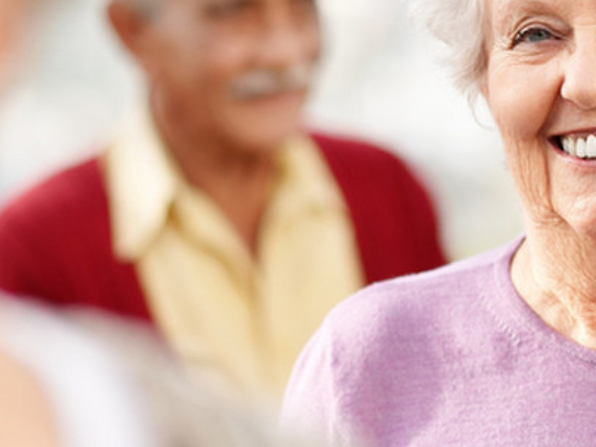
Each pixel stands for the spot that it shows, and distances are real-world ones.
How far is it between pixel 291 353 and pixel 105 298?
35 centimetres

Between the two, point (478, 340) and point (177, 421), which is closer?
point (177, 421)

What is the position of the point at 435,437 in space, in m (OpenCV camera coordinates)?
(0.16, 0.25, 1.81)

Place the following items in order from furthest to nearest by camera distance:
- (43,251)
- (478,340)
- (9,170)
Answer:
(9,170)
(43,251)
(478,340)

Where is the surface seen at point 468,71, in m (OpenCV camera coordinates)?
(0.22, -0.20, 1.94)

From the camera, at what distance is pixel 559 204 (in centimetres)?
187

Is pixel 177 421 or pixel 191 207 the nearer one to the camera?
pixel 177 421

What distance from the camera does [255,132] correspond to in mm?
2871

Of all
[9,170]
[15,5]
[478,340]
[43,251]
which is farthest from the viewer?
[9,170]

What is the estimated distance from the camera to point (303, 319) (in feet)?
9.21

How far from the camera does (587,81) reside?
70.2 inches

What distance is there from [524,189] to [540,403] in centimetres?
28

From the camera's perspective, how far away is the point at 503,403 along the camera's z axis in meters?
1.80

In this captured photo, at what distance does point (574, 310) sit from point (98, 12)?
145 cm

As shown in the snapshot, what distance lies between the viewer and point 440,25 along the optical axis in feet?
6.46

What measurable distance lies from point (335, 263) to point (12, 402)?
198cm

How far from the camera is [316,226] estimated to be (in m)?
2.91

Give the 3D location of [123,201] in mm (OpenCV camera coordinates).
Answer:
(-315, -41, 2806)

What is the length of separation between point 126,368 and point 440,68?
1176 mm

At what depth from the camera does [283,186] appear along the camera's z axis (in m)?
2.95

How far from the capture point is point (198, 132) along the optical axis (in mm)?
2916

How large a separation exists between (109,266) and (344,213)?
0.48 m

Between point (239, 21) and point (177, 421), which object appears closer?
point (177, 421)
